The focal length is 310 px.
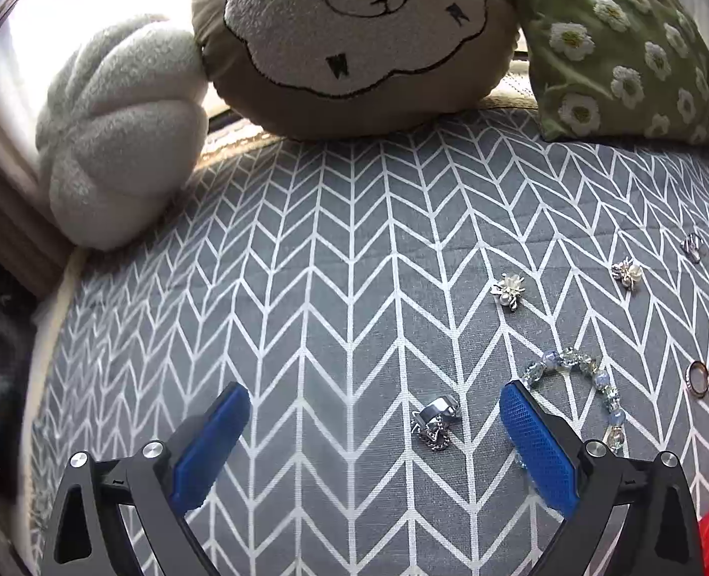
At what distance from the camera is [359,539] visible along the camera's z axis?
4.18 inches

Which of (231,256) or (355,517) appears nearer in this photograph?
(355,517)

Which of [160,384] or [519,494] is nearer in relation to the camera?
[519,494]

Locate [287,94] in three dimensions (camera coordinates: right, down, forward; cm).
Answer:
(-6.5, -18.0, 24.1)

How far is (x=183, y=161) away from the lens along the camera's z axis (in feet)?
0.92

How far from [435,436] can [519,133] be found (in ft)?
0.89

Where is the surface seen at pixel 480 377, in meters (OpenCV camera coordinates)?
(0.061, 0.044, 0.136)

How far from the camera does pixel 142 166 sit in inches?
9.50

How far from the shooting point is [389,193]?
22.4 cm

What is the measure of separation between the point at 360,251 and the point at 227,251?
11.5cm

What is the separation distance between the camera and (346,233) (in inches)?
8.36

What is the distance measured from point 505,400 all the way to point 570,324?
0.231ft

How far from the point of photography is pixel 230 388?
0.10m

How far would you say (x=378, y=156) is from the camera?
0.842 ft

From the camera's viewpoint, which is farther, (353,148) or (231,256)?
(353,148)

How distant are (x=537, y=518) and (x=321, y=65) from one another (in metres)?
0.34

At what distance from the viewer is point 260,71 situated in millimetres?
223
